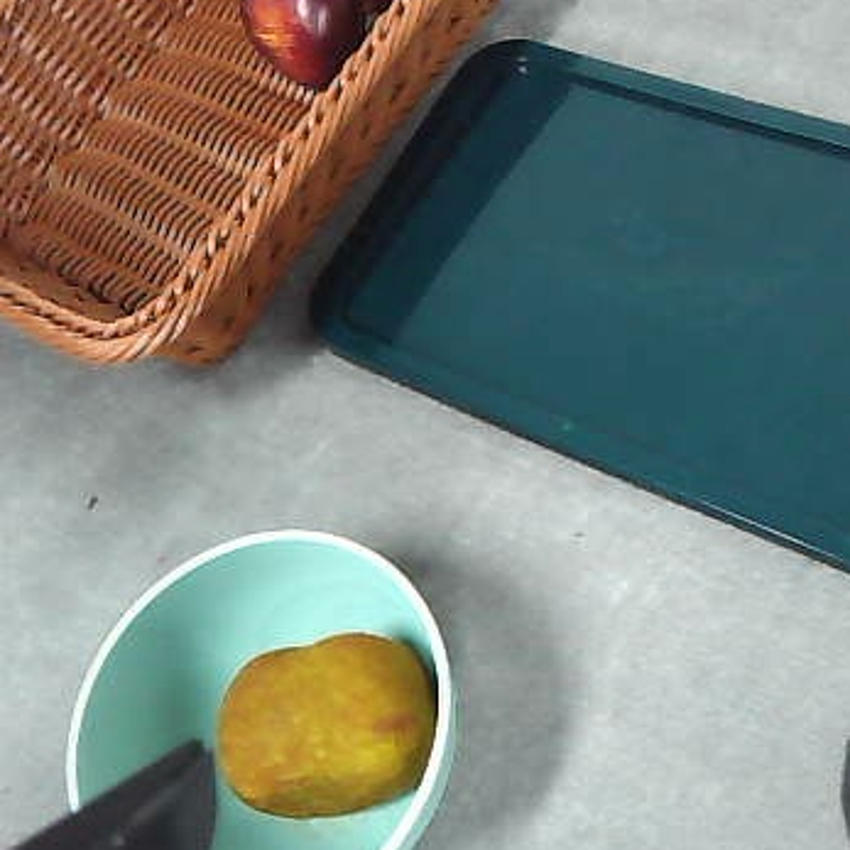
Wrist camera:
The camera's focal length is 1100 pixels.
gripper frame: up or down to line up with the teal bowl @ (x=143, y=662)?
Down.
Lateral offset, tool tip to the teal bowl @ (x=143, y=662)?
0.123 m to the left.
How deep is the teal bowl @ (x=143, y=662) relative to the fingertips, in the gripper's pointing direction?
0.207 m.
